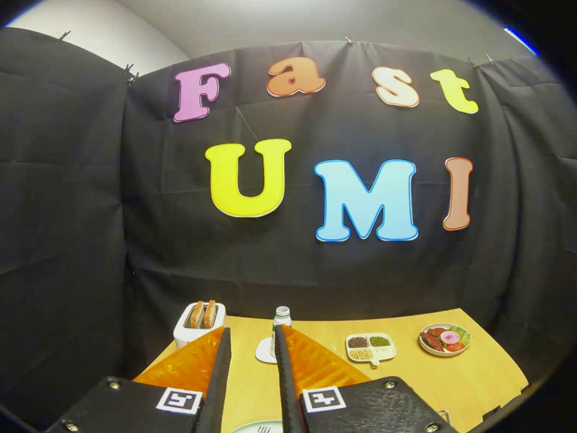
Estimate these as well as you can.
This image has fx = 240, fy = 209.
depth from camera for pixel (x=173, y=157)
The camera is 83.5 cm from pixel (x=173, y=157).
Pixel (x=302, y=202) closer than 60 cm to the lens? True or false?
false
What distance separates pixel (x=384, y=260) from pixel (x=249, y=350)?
About 59.0 cm.
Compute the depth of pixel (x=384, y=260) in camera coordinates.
It's about 84.5 cm away.
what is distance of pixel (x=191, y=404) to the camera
About 5.0 cm.
